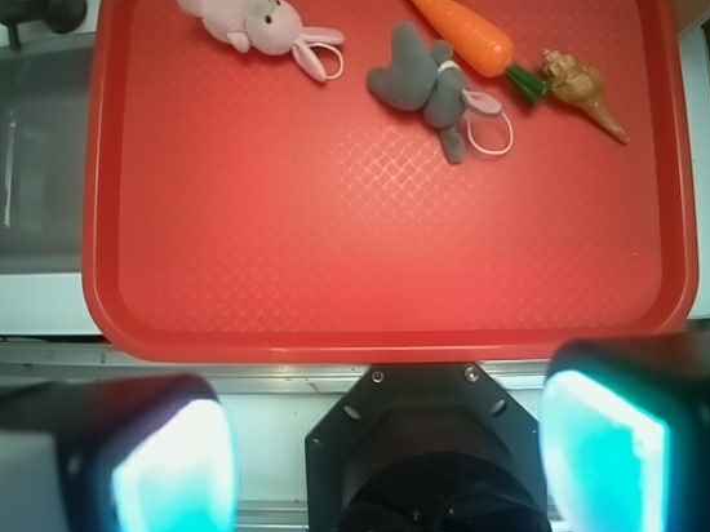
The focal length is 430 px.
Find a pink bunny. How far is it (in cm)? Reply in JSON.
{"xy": [252, 18], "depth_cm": 25.6}
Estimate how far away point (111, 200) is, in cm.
27.3
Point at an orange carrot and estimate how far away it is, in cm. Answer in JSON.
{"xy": [460, 26], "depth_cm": 27.0}
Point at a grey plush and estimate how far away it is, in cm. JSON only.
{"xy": [421, 78], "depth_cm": 25.1}
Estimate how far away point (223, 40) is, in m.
0.27
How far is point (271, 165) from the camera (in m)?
0.28
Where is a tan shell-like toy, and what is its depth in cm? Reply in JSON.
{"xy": [584, 91], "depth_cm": 27.0}
